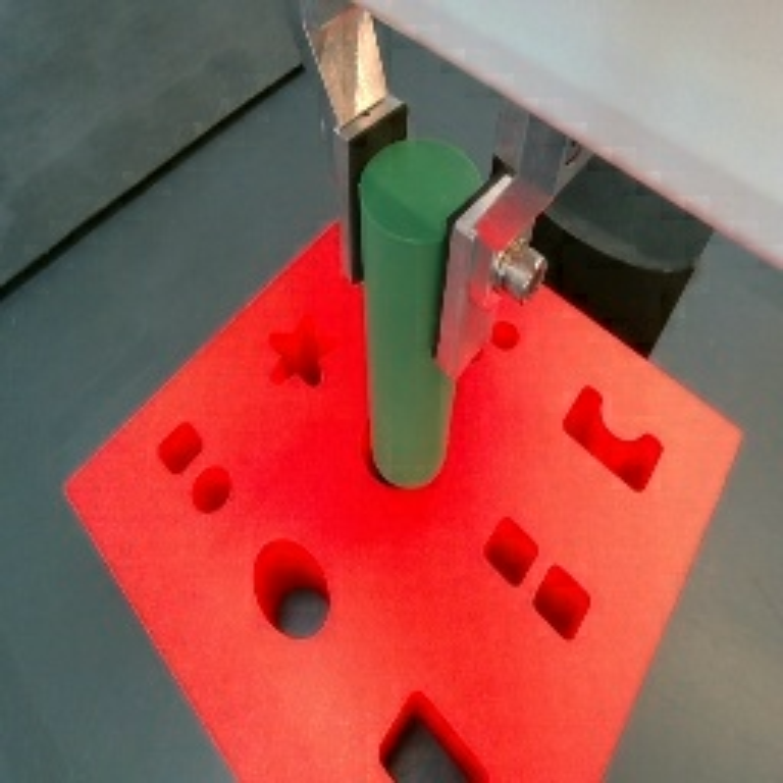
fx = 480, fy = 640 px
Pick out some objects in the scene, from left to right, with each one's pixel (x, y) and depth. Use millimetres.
1. red board with holes: [307, 607]; 238 mm
2. black cylinder: [622, 255]; 338 mm

